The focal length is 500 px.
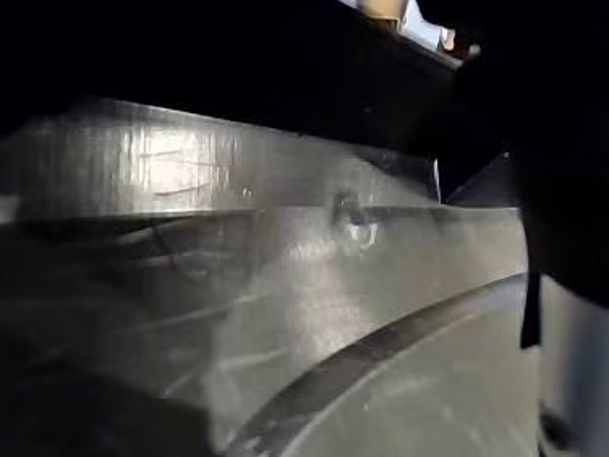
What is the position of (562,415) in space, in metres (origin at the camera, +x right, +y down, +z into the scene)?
(0.041, 0.029, 0.081)

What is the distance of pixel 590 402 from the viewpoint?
76 millimetres

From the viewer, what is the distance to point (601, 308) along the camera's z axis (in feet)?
0.23

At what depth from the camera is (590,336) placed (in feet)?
0.24

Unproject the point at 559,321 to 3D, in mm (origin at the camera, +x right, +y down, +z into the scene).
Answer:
(39, 14, 77)

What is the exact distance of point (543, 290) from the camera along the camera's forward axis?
3.11 inches

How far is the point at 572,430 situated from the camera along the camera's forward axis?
8.0 centimetres

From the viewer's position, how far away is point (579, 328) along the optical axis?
74mm

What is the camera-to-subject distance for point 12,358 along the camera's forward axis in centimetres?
10.2

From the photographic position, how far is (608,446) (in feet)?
0.25

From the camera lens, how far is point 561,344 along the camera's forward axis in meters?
0.08
